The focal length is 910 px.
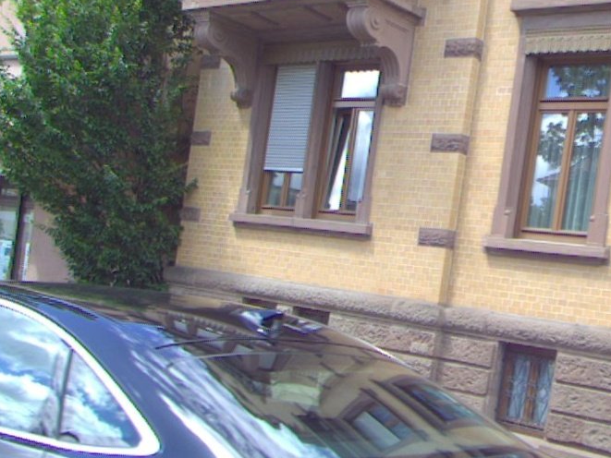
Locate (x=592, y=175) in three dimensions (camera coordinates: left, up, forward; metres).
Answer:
(-3.16, 0.60, 9.85)

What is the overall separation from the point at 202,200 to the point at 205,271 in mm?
1043

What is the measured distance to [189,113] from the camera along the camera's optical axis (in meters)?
16.5

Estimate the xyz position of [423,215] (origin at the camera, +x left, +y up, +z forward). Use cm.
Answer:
(-140, 16, 1084)

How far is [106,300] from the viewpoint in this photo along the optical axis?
1453 cm

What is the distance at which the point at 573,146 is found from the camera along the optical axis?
9.79 meters

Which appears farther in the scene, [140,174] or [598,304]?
[140,174]

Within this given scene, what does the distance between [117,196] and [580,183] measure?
672cm

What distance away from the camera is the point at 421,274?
35.2 feet

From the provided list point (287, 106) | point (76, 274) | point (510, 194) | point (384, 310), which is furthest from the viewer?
point (76, 274)

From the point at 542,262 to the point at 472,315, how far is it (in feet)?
3.38

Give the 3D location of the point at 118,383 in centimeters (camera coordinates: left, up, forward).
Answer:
(50, -41, 264)

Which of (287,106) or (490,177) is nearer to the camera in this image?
(490,177)

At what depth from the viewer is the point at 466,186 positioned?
34.7ft

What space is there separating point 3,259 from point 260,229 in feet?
30.5

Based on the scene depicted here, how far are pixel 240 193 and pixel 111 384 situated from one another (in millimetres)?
10798

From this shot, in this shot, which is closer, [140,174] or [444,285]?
[444,285]

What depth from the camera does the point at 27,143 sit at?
47.1 feet

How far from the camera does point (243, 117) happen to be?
534 inches

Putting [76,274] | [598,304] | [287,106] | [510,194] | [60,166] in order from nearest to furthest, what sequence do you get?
[598,304]
[510,194]
[287,106]
[60,166]
[76,274]

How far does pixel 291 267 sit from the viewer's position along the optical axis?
40.6 ft

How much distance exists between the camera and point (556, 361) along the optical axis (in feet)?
30.6

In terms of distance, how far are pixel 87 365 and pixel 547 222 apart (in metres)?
8.26
